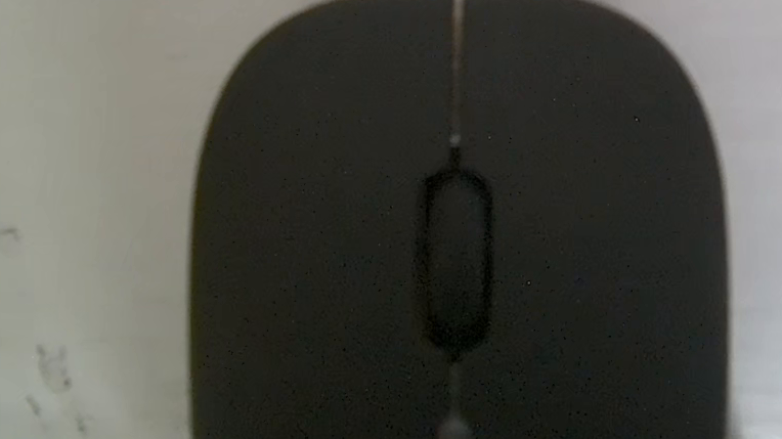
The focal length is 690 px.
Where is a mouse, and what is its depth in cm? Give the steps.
Pixel: (462, 334)
Edge pixels: (189, 367), (728, 367)
Size in pixels = 728 - 189 = 539 px
Real size ≈ 5.6 cm
Depth = focal length * real size / size in pixels = 690 * 5.6 / 539 = 7.2 cm
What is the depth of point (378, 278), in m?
0.07
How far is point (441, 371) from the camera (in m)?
0.07
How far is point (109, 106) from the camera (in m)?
0.09
